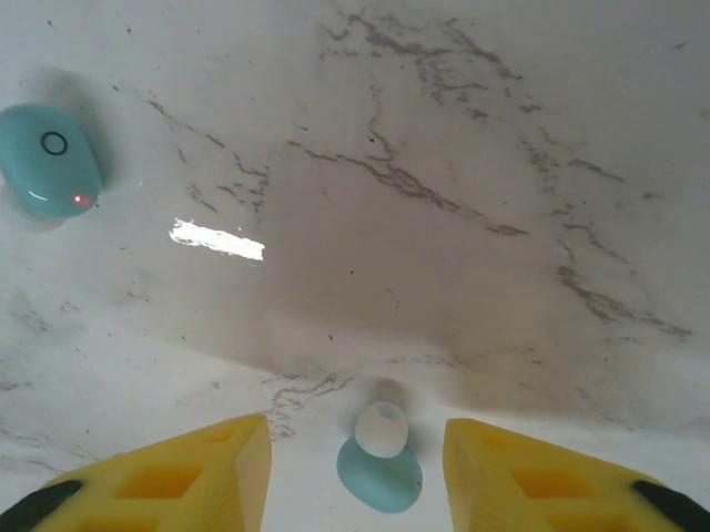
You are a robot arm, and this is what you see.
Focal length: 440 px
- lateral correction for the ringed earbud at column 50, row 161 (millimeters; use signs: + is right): -56
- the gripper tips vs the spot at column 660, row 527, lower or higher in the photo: higher
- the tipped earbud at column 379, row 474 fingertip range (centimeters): 1.6
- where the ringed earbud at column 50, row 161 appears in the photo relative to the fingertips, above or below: above
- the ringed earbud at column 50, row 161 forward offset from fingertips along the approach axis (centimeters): 0.9
